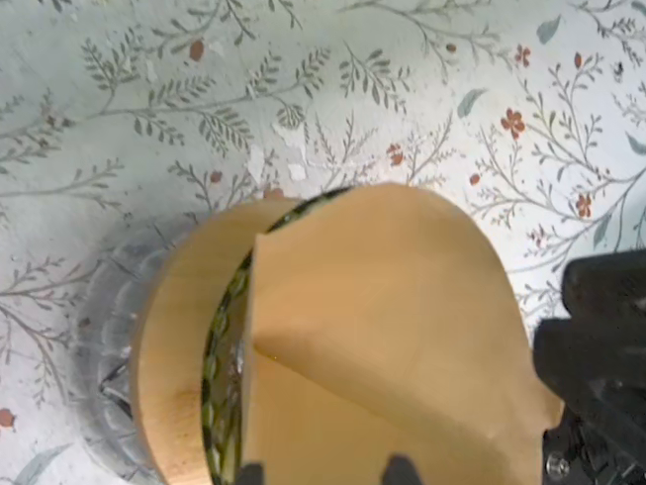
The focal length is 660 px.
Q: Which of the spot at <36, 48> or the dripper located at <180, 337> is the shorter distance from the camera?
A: dripper located at <180, 337>
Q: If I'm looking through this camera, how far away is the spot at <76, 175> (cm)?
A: 29.9
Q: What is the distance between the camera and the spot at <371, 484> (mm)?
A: 186
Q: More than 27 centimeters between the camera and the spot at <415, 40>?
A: yes
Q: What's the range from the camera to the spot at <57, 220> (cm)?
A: 29.5
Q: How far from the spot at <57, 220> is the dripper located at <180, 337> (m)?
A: 0.119
